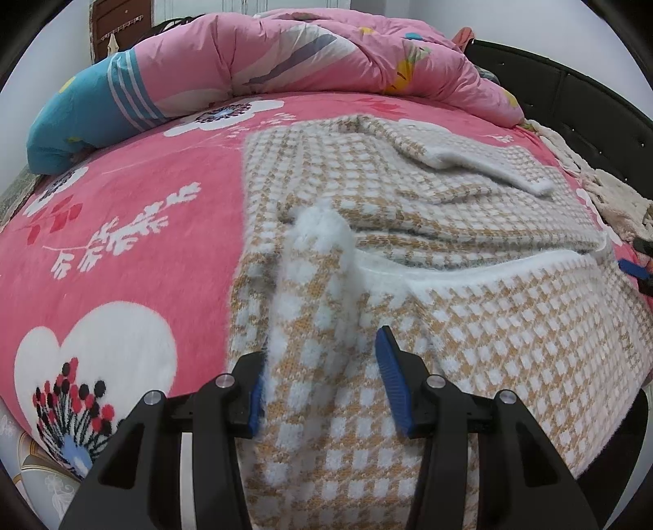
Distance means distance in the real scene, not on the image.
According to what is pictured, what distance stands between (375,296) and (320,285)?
0.134 feet

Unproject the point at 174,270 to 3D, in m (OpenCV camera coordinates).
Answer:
(-0.100, -0.003, 0.144)

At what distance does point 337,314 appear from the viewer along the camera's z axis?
95 millimetres

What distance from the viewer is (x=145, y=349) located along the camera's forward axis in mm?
109

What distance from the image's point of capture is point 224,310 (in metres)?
0.129

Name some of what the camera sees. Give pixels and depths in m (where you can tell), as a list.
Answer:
- large knitted sweater [469, 326]: 0.109 m
- bed cover [155, 212]: 0.183 m
- headboard [571, 94]
- quilt [310, 61]: 0.445 m

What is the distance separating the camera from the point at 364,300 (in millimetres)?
121

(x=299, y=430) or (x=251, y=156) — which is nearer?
(x=299, y=430)

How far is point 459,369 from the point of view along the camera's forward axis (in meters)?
0.099

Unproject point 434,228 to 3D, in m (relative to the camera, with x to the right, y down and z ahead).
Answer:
(0.066, -0.028, 0.142)

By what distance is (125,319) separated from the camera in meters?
0.117

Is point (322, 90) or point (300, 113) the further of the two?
point (322, 90)

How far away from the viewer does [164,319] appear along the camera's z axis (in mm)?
121

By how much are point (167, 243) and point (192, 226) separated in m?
0.024

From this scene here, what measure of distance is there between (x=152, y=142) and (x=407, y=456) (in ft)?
1.814

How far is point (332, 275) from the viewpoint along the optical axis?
0.096 meters

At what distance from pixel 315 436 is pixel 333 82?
2.273 ft
